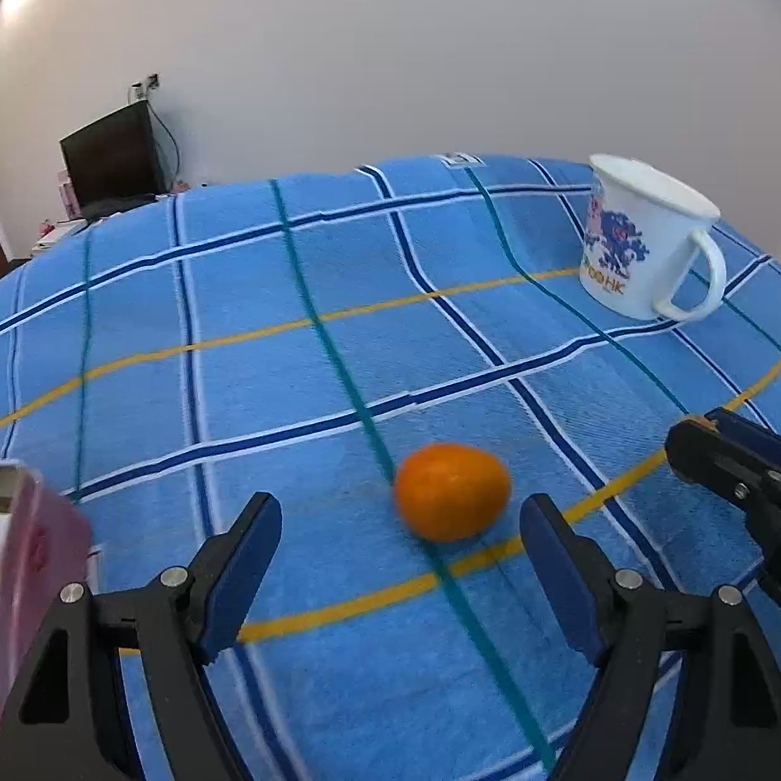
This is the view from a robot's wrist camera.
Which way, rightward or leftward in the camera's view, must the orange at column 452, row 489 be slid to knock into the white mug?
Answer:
rightward
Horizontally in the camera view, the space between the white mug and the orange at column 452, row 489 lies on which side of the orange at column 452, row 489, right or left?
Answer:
right
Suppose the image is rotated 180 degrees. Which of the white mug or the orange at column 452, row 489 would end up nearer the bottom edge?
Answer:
the white mug
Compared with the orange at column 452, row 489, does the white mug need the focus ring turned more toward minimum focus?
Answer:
no
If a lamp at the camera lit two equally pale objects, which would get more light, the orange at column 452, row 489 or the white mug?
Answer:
the orange
